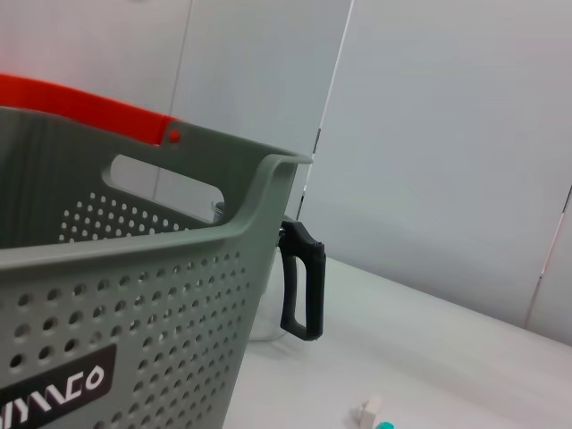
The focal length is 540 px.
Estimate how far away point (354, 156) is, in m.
0.87
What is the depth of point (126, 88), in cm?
92.9
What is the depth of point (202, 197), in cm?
88.1
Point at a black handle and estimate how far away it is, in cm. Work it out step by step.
Location: (297, 243)
Opposite edges: (302, 224), (302, 339)
Size in the image = 339 - 224 = 115 px
Physical size: about 10.4 cm
Depth = focal length * physical size / size in the image = 540 * 10.4 / 115 = 48.8 cm
